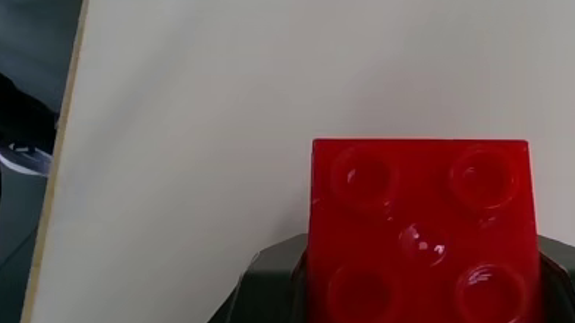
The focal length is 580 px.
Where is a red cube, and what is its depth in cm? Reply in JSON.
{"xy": [423, 250], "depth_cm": 7.8}
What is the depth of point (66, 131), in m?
0.128
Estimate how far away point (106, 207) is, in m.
0.121
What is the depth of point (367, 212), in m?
0.080
